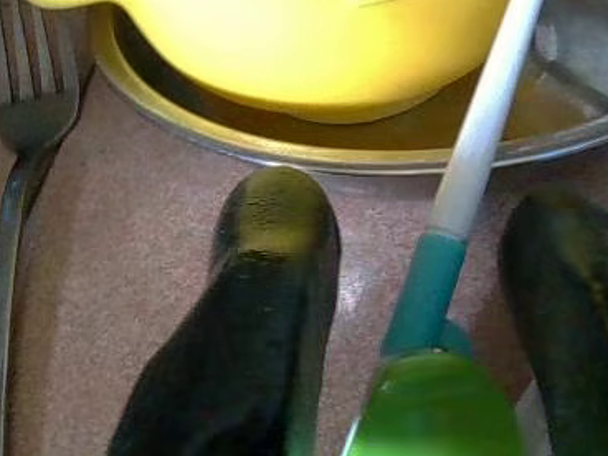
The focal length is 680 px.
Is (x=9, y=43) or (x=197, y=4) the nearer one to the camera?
(x=197, y=4)

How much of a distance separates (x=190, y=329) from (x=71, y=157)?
127mm

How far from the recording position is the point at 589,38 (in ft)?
0.557

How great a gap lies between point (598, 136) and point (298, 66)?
2.27 inches

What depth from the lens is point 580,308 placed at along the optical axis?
7.1cm

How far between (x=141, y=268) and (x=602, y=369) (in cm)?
11.0

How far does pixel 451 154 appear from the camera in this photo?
0.376 feet

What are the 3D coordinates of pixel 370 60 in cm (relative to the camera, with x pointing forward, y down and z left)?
(12.8, -3.2, -1.3)

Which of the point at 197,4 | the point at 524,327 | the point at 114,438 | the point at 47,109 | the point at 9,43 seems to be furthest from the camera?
the point at 9,43

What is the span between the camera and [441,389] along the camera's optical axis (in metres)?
0.087

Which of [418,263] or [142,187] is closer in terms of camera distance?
[418,263]

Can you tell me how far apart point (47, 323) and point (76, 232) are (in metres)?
0.025

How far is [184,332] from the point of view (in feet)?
0.230

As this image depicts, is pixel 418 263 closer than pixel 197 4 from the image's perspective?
Yes

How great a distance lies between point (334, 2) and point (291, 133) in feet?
0.141

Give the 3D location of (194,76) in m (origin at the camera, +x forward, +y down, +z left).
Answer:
(0.146, -0.033, 0.023)

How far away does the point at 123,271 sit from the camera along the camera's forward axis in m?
0.154

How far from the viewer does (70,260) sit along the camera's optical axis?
160 mm

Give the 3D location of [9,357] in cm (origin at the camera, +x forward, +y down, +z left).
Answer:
(14.5, 2.6, 5.9)

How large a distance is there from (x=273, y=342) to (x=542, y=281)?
0.120ft

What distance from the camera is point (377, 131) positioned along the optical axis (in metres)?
0.154

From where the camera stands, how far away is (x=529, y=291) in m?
0.087

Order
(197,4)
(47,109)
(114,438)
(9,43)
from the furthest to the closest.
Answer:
(9,43)
(47,109)
(197,4)
(114,438)
